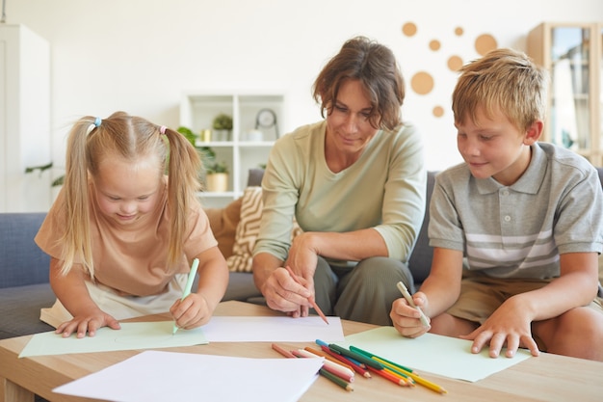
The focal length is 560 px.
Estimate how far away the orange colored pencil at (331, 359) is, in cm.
81.9
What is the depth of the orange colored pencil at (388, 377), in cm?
72.1
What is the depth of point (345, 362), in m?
0.769
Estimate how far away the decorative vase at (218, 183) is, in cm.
386.3
